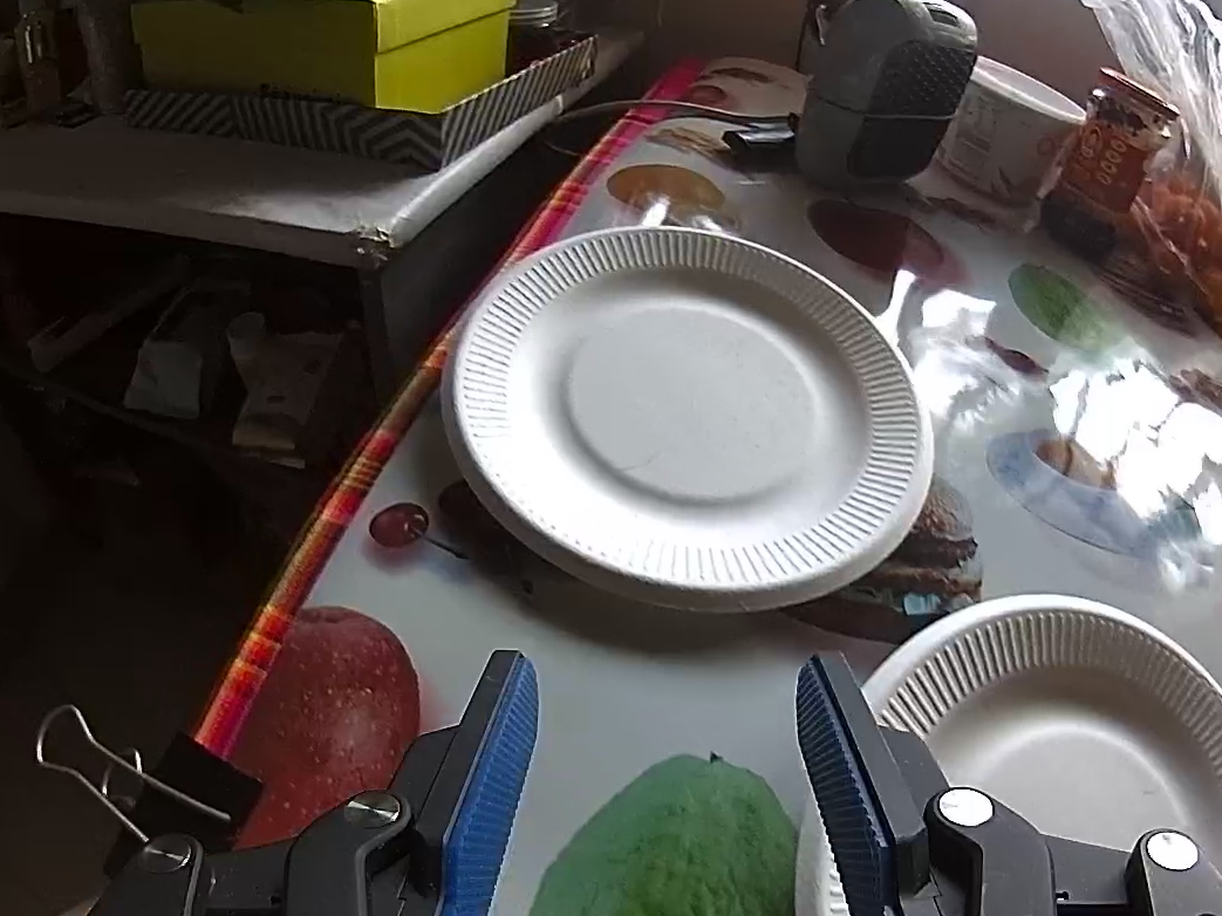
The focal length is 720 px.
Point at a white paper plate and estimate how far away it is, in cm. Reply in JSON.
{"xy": [668, 407], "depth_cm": 25.5}
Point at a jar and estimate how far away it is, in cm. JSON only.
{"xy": [1131, 121], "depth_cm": 35.9}
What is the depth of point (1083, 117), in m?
0.41
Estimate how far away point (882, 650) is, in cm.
21.0
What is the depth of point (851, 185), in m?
0.41
